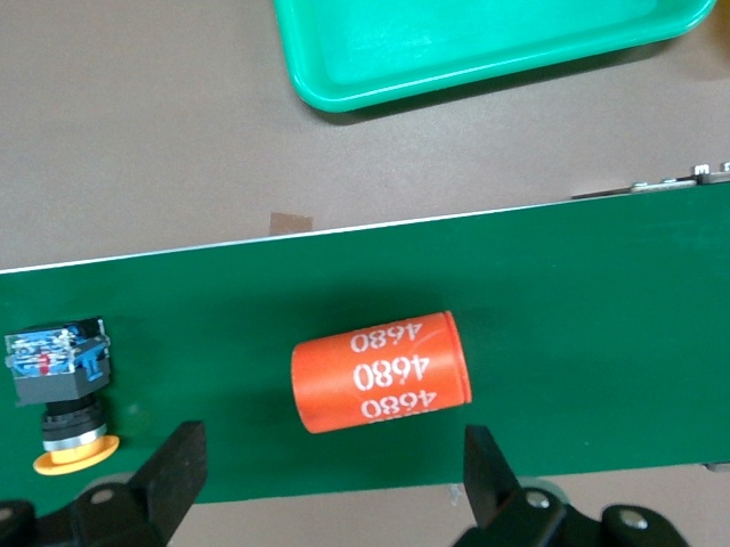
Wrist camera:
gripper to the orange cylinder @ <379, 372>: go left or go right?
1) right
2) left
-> 1
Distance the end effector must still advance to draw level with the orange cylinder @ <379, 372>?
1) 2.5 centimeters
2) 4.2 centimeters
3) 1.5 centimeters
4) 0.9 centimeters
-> 1
